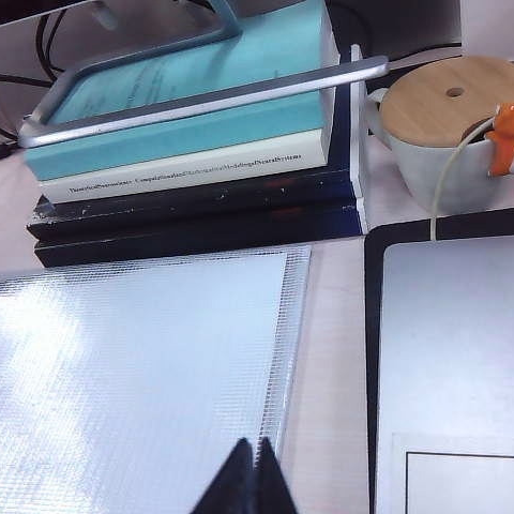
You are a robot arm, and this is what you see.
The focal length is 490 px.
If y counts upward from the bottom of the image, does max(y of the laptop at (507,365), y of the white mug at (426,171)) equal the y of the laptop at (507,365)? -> no
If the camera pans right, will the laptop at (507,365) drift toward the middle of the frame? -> yes
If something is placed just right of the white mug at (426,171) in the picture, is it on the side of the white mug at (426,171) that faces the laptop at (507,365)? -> yes
